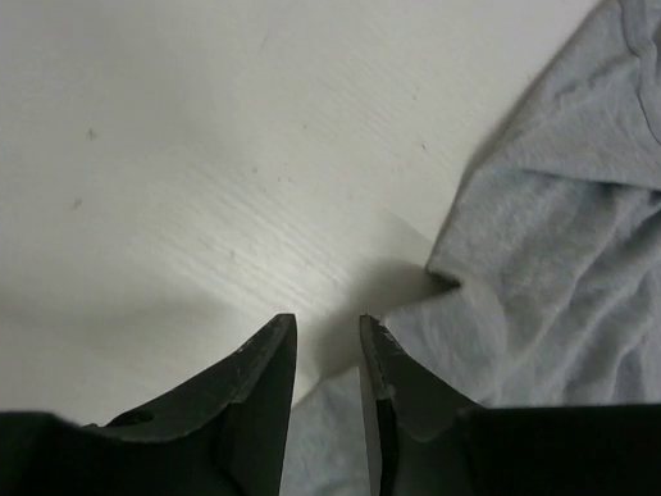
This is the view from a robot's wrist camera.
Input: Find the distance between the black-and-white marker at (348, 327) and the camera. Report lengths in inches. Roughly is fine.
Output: I can't see the black-and-white marker here.
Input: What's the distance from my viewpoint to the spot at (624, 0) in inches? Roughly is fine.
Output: Around 13 in.
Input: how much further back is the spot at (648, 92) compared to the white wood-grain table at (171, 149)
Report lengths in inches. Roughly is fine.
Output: Close to 6 in.
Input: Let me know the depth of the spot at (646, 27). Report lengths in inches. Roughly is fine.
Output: About 13 in from the camera.
